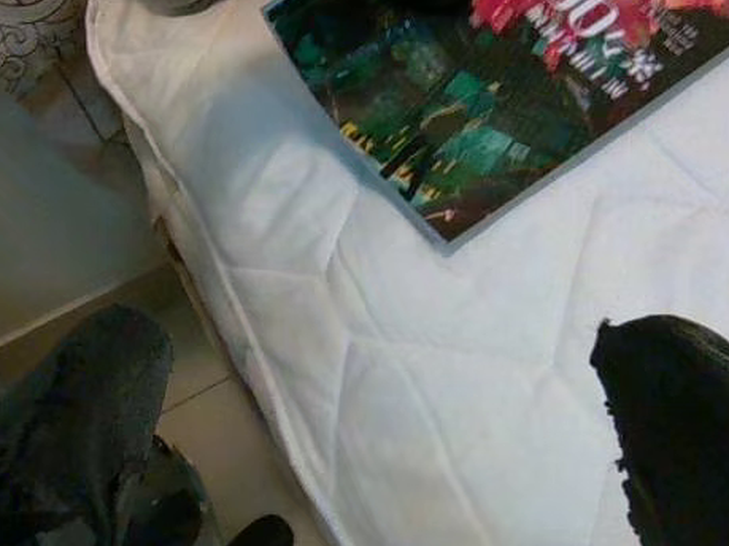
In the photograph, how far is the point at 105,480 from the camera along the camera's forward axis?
7.2 cm

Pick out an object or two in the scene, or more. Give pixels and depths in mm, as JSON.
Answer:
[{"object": "book", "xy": [516, 59], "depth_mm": 313}]

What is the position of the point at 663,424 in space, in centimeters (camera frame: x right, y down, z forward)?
(3.9, 2.0, 8.5)

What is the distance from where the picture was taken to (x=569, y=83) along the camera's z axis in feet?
0.997

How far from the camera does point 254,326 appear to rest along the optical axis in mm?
347

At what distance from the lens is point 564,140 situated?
294 mm

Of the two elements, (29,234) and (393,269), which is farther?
(29,234)

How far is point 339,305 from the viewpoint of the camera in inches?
11.75

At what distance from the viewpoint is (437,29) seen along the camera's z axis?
12.77 inches

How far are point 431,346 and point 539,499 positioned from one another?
0.236ft

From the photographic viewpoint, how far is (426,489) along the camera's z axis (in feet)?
0.839

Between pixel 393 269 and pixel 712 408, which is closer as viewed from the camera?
pixel 712 408

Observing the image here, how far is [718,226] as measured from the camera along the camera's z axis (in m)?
0.265

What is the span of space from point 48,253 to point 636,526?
0.865 metres

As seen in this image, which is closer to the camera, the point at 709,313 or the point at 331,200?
the point at 709,313

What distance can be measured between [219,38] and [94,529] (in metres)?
0.386

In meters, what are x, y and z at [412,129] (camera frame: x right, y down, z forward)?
(0.022, -0.068, 0.309)

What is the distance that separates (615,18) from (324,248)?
178 millimetres
